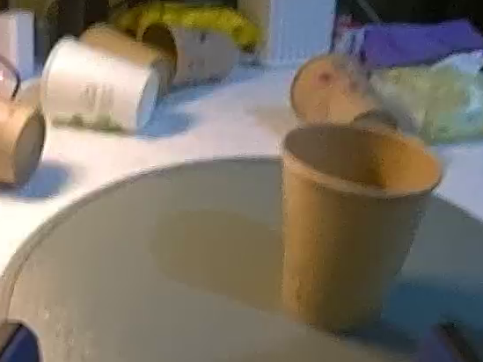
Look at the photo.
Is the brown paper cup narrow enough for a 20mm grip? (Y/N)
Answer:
N
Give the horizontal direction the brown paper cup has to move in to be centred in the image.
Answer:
Left
